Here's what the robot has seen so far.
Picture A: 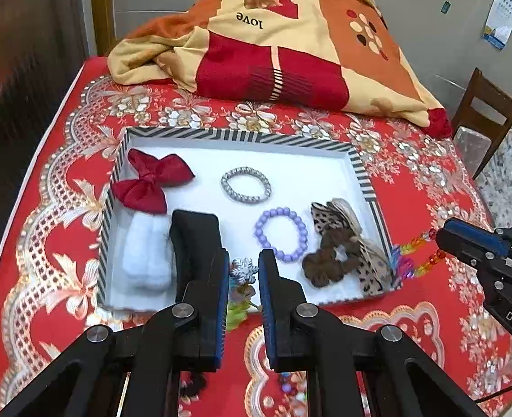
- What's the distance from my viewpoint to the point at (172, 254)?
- 26.1 cm
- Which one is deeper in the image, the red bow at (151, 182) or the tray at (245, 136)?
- the tray
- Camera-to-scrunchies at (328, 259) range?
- 30.2 cm
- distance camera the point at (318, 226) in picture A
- 34.2 cm
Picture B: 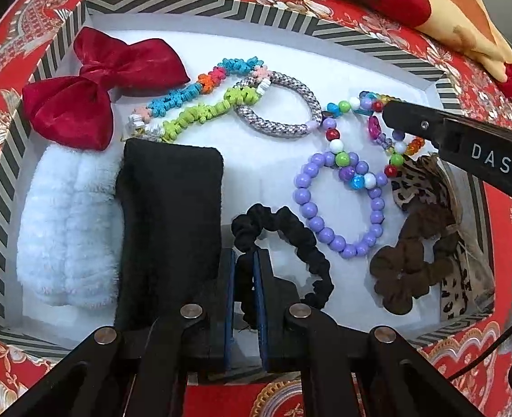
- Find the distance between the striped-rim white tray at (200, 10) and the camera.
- 16.1 cm
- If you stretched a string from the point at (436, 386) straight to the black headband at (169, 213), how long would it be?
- 11.1 cm
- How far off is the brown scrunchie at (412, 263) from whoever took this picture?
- 15.1 cm
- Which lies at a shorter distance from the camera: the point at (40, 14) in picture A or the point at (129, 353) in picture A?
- the point at (129, 353) in picture A
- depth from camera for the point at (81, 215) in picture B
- 10.2 cm
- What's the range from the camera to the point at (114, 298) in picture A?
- 24.4 cm
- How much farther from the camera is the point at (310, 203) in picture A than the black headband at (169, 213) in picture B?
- 25.2 cm
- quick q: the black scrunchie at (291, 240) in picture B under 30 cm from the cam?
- yes
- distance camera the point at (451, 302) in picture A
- 33.2 cm
